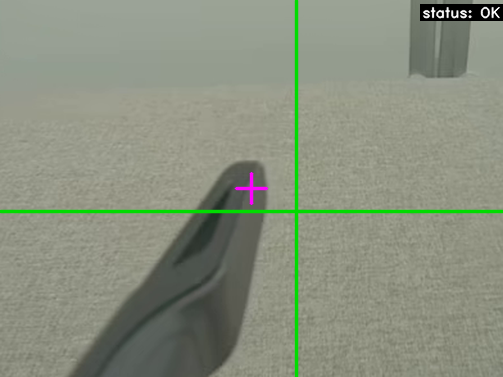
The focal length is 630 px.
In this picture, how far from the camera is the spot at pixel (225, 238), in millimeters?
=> 90
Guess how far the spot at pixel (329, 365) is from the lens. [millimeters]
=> 254
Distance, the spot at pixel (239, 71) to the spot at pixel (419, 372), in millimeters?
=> 627
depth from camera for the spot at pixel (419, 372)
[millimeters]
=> 244
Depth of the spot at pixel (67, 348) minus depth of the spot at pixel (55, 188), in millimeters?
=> -104
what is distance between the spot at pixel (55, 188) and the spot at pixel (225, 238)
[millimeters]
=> 315
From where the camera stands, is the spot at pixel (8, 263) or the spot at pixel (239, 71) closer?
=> spot at pixel (8, 263)
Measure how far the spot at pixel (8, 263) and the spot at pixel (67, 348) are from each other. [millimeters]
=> 73
